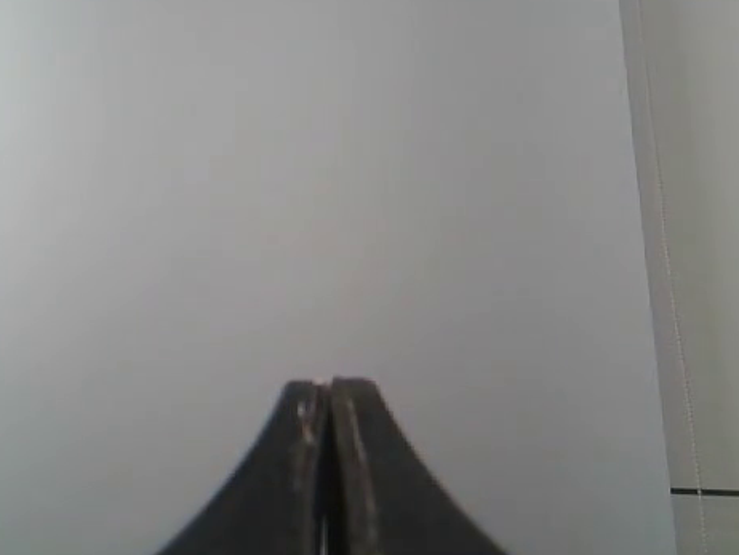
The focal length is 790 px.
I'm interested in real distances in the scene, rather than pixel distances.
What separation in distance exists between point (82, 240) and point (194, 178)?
11.1cm

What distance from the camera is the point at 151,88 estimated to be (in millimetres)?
714

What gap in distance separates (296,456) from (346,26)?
719 millimetres

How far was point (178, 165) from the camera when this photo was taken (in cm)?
70.1

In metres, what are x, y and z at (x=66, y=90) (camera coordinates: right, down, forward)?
(-0.276, -0.171, 0.702)

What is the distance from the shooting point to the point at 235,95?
0.726 metres

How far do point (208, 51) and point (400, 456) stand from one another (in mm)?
693

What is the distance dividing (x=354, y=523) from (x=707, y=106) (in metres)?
0.906

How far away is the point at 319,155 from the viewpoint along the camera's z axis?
726mm

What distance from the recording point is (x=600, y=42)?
81.7 cm

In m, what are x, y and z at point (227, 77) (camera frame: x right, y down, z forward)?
(-0.133, -0.189, 0.728)

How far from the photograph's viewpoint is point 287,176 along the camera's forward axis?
2.351 feet

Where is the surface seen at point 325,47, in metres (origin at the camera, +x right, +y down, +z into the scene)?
(-0.043, -0.224, 0.753)

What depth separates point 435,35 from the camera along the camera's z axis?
0.776 m

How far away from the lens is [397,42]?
0.767 metres

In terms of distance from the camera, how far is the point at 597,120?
0.799 m
